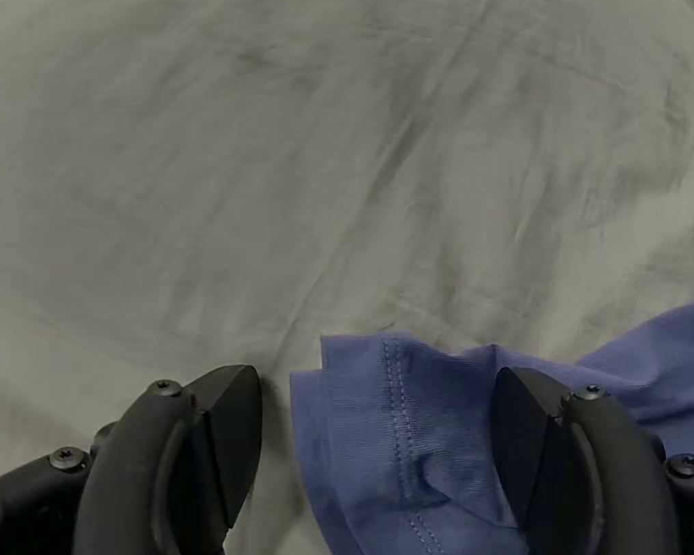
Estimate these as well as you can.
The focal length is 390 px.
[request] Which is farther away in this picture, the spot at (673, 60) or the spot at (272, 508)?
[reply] The spot at (673, 60) is the farther one.
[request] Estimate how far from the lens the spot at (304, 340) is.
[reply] Estimated at 108 millimeters.
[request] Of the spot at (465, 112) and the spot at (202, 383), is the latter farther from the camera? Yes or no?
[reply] no
